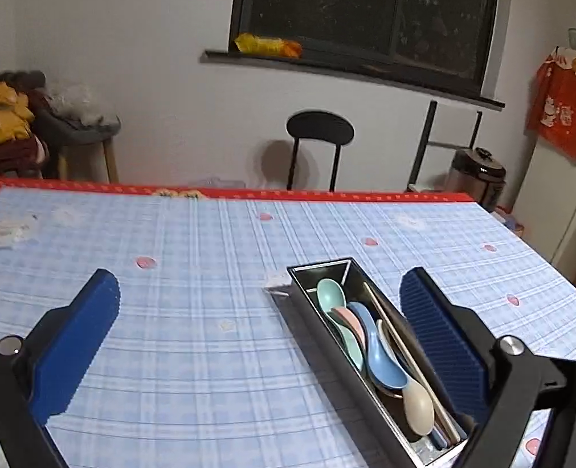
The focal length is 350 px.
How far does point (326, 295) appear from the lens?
1.403 feet

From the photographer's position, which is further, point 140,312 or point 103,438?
point 140,312

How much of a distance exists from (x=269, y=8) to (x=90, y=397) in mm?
1388

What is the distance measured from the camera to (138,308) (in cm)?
37.5

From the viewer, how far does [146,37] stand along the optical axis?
103.6cm

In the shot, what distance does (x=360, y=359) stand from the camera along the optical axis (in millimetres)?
350

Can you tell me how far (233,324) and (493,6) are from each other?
6.635ft

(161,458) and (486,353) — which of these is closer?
(486,353)

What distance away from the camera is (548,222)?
5.119 feet

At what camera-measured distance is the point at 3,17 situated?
0.722 meters

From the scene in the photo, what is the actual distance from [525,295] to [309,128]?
0.928 meters

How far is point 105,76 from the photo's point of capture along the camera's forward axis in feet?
3.490

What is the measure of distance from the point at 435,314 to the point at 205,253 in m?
0.424

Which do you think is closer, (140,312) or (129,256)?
(140,312)

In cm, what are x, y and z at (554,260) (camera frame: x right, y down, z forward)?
(146.2, 21.4, 152.2)

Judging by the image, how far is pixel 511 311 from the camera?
46.3 centimetres

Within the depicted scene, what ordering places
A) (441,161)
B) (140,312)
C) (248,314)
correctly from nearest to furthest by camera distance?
1. (140,312)
2. (248,314)
3. (441,161)

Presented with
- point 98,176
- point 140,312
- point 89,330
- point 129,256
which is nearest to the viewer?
point 89,330

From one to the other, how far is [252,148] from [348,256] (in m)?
0.952

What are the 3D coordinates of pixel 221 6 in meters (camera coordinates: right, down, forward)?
(-0.229, -0.806, 1.049)

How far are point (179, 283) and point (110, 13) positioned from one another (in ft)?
3.591

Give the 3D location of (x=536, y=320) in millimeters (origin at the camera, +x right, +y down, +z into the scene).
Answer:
(396, 155, 447)

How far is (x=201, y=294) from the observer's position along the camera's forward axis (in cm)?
41.8
